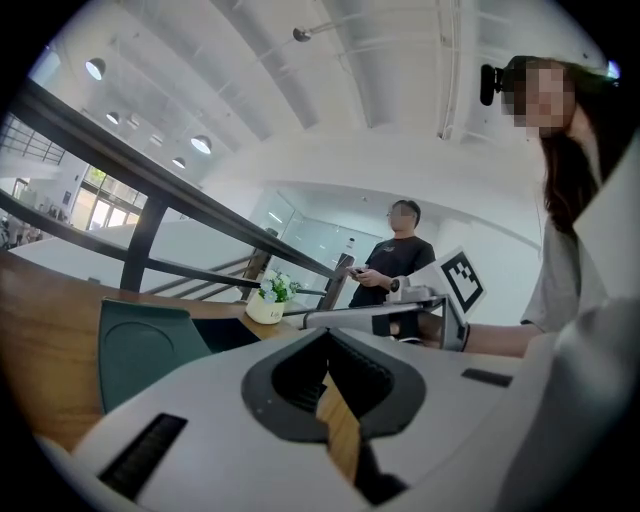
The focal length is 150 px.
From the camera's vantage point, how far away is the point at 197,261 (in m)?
1.509

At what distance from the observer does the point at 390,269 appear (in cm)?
81.4

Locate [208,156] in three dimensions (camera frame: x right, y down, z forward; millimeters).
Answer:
(-3369, -2974, 3368)

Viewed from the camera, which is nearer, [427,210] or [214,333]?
[214,333]

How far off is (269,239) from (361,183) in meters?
1.665

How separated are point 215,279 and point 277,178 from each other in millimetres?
2597

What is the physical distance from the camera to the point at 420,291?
13.3cm

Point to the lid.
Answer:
[141,351]

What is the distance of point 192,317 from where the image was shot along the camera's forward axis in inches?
10.96

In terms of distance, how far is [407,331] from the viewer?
0.123 metres

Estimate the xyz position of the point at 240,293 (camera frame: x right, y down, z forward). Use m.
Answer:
(-1.269, 0.579, 2.152)

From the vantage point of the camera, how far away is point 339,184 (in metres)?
1.958

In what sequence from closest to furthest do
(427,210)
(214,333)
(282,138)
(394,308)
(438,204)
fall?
1. (394,308)
2. (214,333)
3. (438,204)
4. (427,210)
5. (282,138)

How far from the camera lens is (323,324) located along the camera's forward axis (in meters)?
0.121

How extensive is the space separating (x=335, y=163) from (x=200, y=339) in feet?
8.194

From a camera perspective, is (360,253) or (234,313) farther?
(360,253)

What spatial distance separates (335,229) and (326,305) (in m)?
2.584

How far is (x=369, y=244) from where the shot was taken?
3.373m
